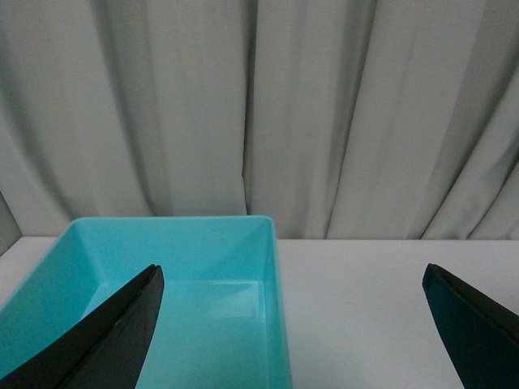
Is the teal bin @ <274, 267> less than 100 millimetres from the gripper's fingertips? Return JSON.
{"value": false}
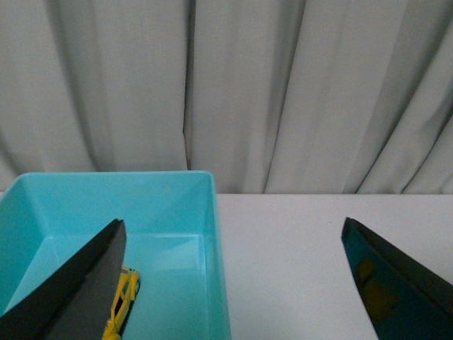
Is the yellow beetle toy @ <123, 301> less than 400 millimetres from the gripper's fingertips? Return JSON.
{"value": true}
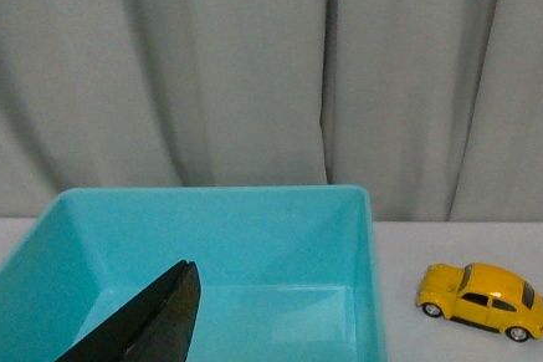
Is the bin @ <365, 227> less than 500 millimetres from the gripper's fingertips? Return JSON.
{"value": true}
